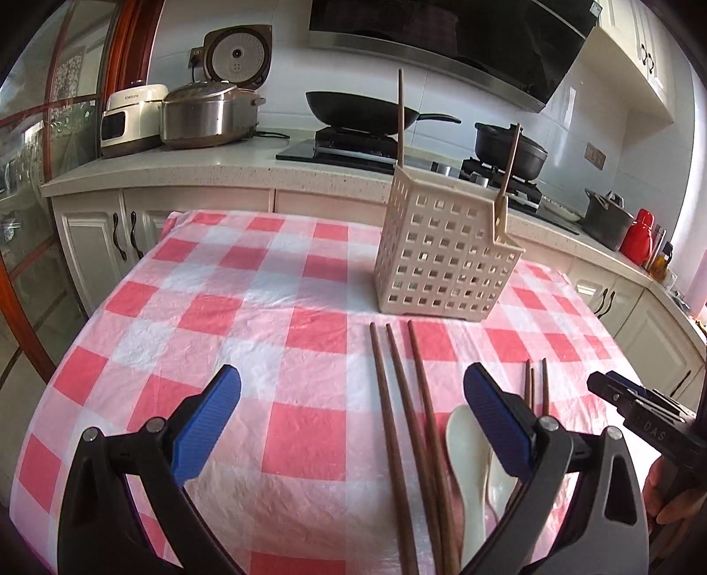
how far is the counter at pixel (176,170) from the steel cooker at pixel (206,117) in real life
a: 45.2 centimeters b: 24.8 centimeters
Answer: b
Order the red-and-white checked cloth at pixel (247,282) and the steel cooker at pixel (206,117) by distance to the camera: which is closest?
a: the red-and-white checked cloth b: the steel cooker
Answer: a
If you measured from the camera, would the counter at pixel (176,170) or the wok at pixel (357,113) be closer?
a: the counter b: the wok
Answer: a
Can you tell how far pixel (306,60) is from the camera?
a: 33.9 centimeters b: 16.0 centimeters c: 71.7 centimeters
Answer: c
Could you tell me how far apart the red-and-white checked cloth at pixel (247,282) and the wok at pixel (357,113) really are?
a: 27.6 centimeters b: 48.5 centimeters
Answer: b
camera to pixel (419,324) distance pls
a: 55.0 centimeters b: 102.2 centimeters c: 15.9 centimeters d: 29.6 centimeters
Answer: d
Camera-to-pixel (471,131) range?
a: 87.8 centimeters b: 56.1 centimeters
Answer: a
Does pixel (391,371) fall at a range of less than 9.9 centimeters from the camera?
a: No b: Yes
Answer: a
